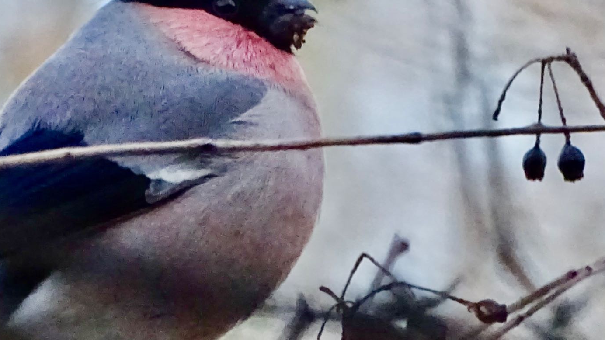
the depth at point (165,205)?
~14.8 inches
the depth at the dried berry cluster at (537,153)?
~14.5 inches
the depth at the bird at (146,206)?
~14.8 inches
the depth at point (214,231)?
~14.7 inches
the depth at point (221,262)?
~14.5 inches
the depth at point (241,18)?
~17.4 inches
